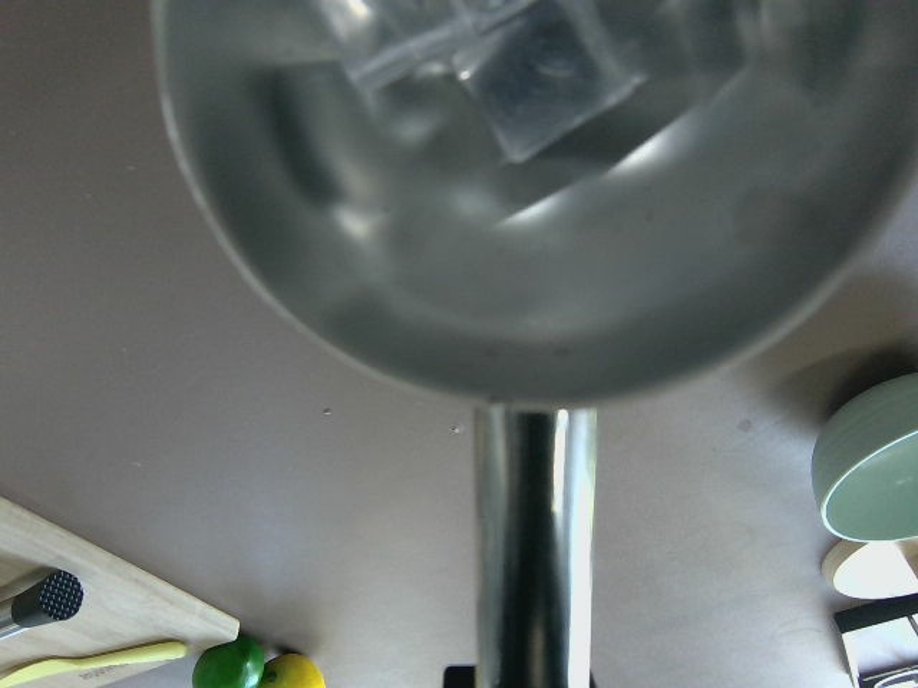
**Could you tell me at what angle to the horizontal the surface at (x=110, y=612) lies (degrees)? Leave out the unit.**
1

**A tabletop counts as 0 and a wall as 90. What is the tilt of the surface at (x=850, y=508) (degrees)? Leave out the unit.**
48

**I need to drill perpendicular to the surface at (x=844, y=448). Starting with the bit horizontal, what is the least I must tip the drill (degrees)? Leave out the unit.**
21

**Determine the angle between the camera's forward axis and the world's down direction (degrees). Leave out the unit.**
43

